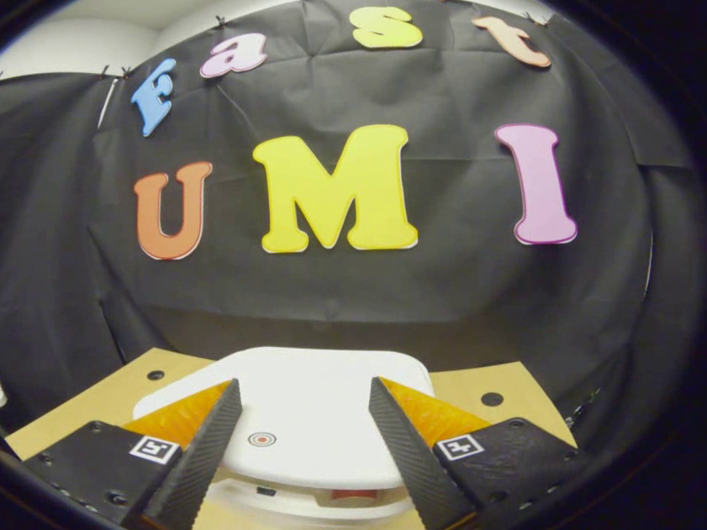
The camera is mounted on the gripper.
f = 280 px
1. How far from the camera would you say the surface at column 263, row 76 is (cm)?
Approximately 50.8 cm
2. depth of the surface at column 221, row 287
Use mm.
Approximately 636 mm
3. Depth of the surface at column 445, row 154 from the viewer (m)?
Approximately 0.495 m
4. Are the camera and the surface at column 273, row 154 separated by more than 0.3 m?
Yes
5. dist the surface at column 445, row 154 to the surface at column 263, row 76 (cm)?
Approximately 51.5 cm
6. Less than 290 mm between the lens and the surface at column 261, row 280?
No
